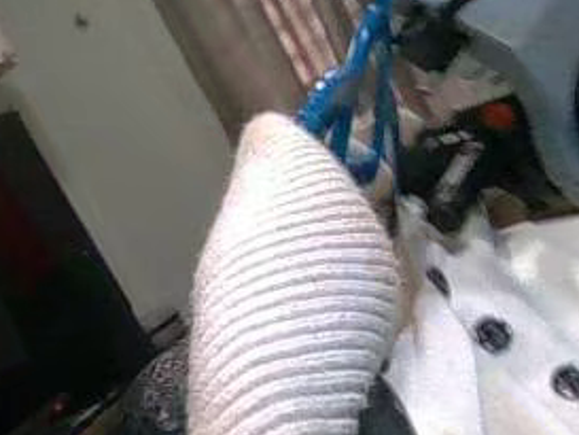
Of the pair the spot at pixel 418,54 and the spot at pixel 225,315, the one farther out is the spot at pixel 418,54.
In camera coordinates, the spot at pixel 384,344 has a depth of 2.8 inches.
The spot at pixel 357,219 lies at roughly 3.1 inches from the camera.
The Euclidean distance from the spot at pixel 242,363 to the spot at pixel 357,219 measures 0.7 inches.
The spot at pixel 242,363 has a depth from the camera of 2.6 inches.
